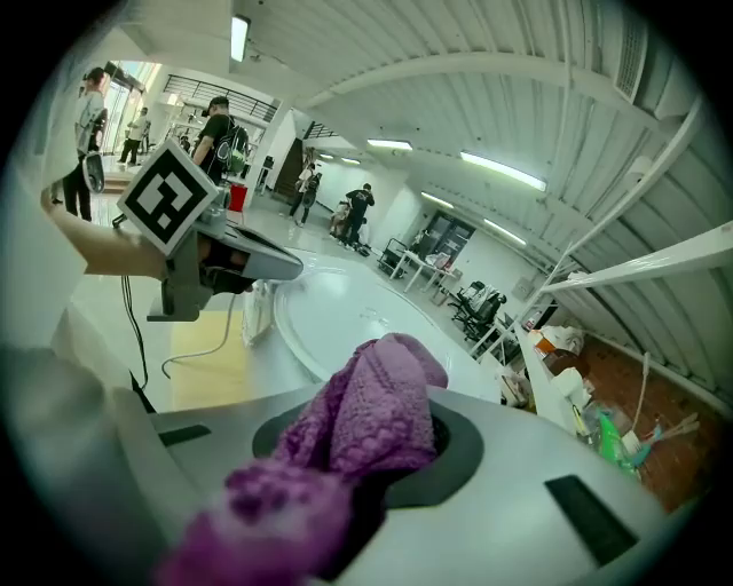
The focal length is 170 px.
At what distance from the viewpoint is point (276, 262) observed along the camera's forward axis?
175 millimetres

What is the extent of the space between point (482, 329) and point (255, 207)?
6046 mm

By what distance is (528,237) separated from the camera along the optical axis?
325.9cm

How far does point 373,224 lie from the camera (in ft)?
17.386

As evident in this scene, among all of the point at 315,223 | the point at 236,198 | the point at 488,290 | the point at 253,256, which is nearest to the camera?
the point at 253,256

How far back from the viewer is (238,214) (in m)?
2.779

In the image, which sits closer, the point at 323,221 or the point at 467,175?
the point at 467,175

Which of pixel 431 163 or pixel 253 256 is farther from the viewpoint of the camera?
pixel 431 163

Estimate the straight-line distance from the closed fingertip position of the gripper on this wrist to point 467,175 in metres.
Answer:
4.438

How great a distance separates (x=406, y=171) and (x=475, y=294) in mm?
4038

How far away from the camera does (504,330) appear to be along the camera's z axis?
2370 millimetres

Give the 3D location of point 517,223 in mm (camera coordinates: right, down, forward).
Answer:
(3684, -1792, 3412)

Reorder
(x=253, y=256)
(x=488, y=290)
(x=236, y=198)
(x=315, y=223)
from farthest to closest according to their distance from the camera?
(x=315, y=223) > (x=488, y=290) > (x=236, y=198) > (x=253, y=256)

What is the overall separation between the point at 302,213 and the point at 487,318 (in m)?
5.089

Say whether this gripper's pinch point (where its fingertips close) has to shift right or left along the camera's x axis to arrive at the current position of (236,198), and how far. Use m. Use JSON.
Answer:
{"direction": "left", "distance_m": 2.719}

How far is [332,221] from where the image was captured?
17.163 feet

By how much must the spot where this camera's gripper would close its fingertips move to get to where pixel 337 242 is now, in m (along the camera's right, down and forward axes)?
(-0.900, -1.460, 4.359)

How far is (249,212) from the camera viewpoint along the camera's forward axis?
124.16 inches

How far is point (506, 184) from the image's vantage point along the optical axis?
7.651ft

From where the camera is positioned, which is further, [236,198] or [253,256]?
[236,198]

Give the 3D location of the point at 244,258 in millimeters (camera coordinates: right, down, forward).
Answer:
(-124, -36, 145)

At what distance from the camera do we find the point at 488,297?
3.560 m

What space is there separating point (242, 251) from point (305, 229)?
4460mm

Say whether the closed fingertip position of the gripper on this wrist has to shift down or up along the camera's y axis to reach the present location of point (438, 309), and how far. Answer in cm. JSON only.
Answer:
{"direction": "down", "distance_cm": 31.5}

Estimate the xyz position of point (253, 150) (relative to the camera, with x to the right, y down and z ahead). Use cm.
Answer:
(-261.3, -321.0, 272.2)

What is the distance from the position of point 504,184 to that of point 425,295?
3069 millimetres

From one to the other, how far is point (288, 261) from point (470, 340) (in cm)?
410.8
